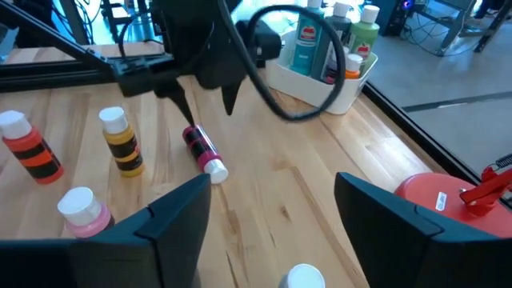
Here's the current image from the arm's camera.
Estimate how much forward motion is left before the fingertips draw even with the white bin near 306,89. 39.9 cm along the approach axis.
How big is the gap between the gripper tips and the bottle near 22,137? The gap is 32.9 cm.
Is the white bin to your left, gripper-wise? no
